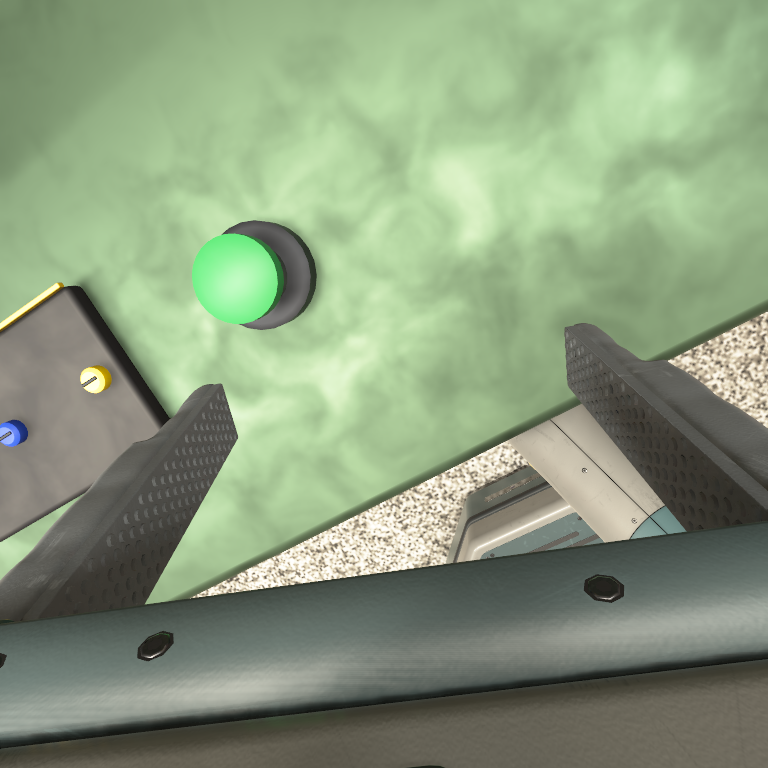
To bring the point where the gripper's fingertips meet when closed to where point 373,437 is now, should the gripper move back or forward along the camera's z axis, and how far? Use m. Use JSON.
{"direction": "forward", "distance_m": 0.214}

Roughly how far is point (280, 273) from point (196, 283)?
0.053m

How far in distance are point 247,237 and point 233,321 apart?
5.3 cm

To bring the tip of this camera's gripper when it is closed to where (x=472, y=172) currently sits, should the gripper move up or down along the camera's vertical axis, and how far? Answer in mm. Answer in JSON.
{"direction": "up", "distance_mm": 143}

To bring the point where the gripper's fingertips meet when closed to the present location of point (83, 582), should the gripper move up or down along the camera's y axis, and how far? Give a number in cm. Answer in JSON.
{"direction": "down", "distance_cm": 4.1}

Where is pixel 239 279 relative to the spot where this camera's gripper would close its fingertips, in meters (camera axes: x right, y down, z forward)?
(-0.093, -0.064, 0.128)

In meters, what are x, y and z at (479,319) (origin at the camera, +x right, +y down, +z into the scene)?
(0.068, -0.046, 0.391)

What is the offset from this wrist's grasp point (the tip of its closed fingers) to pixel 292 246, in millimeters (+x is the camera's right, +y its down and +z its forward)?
(-67, -94, 167)

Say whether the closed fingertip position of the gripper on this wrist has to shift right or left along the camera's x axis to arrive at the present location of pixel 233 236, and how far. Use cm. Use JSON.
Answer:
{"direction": "left", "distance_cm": 9.7}

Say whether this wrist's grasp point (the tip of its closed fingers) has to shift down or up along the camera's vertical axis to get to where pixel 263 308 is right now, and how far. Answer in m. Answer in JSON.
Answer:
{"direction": "up", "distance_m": 0.048}

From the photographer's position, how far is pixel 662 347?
1.247ft

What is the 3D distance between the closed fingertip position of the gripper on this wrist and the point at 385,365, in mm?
200

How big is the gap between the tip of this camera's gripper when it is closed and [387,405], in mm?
207

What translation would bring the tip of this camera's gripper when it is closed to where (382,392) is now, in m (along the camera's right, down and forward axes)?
(-0.005, 0.006, 0.204)

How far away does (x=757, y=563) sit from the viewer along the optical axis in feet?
0.221

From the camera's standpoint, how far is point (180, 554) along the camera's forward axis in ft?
1.538

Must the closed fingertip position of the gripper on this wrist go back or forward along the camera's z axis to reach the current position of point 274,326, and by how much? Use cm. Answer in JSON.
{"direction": "forward", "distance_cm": 18.3}

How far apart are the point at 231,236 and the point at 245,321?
0.053 metres

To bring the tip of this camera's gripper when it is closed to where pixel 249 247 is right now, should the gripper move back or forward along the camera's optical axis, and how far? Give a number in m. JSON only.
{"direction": "forward", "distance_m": 0.126}

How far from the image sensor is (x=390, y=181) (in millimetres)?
376
